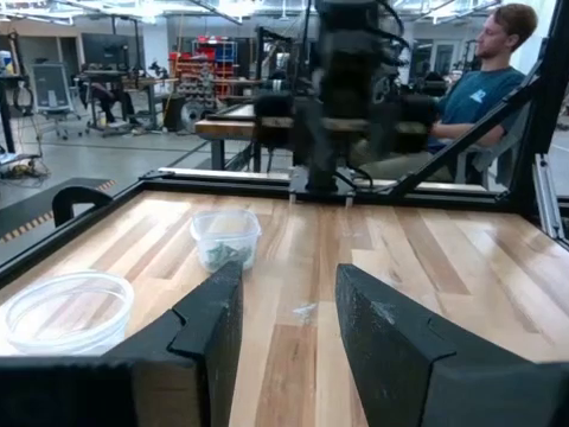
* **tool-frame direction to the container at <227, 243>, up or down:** down
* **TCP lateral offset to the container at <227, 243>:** left: 5.2 cm
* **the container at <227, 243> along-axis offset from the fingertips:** 33.2 cm
